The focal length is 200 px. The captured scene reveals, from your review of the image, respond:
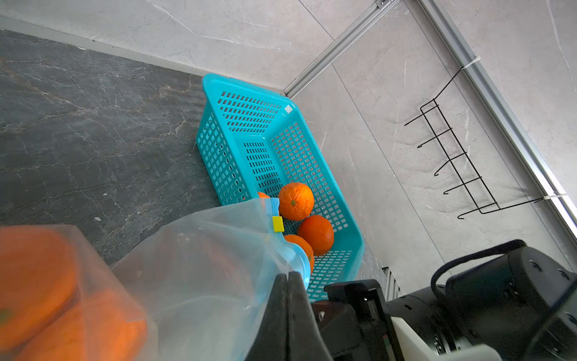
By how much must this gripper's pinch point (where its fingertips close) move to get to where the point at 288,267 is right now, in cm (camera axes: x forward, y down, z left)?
(2.5, 0.3, 0.0)

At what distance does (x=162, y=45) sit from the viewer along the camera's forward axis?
376 millimetres

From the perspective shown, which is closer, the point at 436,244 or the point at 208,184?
the point at 208,184

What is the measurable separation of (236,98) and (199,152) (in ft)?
0.350

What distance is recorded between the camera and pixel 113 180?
0.774 ft

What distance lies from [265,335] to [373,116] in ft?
2.395

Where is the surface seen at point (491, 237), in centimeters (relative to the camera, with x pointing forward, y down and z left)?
(58.6, 17.8, -59.2)

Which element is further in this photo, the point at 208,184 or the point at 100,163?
the point at 208,184

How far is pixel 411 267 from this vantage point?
711mm

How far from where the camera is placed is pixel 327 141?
78.3 cm

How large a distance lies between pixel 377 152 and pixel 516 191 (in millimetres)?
363

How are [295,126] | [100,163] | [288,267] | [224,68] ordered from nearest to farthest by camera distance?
1. [288,267]
2. [100,163]
3. [295,126]
4. [224,68]

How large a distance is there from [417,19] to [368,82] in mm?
193

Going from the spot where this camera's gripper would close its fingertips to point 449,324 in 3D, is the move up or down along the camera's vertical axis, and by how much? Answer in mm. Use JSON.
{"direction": "down", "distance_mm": 59}

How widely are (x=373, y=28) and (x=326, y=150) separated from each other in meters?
0.399

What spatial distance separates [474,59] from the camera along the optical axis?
522 mm

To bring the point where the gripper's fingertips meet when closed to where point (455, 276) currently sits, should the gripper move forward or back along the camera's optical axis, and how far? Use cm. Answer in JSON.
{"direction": "forward", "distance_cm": 6.2}

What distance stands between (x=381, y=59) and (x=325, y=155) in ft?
1.152

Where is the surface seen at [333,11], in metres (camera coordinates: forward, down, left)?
(0.547, -0.406, -0.122)

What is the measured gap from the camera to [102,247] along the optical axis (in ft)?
0.669

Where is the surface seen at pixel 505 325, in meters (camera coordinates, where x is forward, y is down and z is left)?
(0.132, 0.094, -0.142)

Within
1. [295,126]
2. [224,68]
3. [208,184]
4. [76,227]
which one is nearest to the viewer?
[76,227]

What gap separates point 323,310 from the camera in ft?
0.450

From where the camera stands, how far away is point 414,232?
686mm

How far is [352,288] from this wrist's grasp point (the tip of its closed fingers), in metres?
0.078

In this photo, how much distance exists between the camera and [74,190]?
0.208 metres
